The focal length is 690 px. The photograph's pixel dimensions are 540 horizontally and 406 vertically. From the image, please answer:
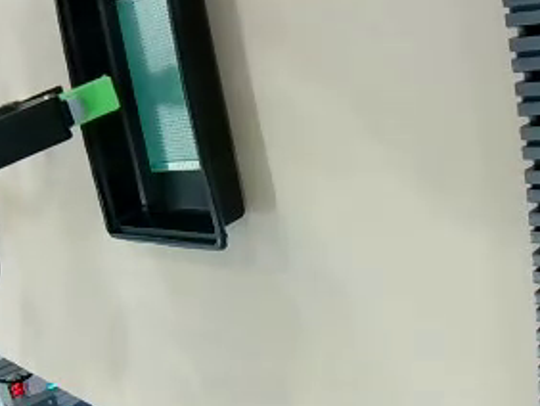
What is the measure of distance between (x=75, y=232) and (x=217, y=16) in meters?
0.30

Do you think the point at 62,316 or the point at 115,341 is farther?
the point at 62,316

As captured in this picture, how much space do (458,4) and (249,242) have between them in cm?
20.2

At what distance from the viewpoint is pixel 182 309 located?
495mm

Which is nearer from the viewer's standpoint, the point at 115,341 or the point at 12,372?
the point at 115,341

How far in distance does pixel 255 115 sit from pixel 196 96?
0.112 ft

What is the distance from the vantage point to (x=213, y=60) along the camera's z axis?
0.38 m

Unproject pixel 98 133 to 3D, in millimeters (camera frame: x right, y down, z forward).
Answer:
(-118, -49, 463)

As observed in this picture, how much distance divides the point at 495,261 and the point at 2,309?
74.8 cm

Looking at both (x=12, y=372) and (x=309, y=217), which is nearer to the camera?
(x=309, y=217)

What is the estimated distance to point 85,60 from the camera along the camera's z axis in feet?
1.49

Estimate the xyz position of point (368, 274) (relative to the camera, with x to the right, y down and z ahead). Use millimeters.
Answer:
(50, 36, 343)

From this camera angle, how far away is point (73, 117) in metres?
0.41

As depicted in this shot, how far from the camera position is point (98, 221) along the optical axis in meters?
0.56

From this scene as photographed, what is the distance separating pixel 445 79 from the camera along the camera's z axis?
276mm

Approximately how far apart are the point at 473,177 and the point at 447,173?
0.01 m

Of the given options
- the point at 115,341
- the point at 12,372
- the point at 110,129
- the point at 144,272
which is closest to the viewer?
the point at 110,129

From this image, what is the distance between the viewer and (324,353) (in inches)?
15.23

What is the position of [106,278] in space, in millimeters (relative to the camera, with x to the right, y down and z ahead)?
(-142, 64, 577)

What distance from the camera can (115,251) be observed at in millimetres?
550

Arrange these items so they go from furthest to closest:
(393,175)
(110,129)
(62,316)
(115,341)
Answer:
(62,316), (115,341), (110,129), (393,175)

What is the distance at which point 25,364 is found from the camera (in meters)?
0.86

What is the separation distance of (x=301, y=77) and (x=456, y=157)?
95mm
